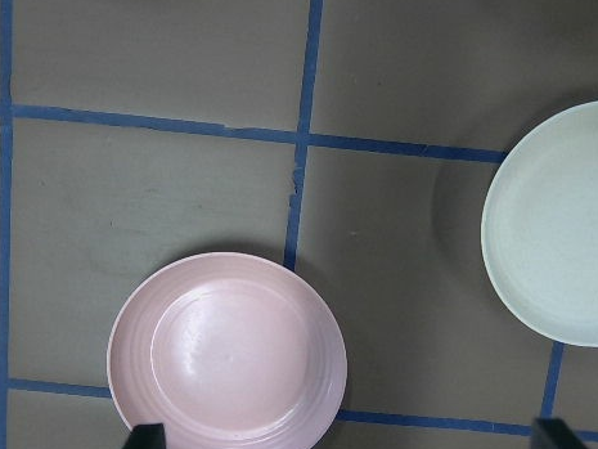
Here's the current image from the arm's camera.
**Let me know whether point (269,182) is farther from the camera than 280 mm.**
Yep.

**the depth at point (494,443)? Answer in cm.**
54.0

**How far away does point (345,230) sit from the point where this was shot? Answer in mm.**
503

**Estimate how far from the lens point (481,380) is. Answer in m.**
0.528

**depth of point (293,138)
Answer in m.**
0.488

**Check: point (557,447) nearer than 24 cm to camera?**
Yep.

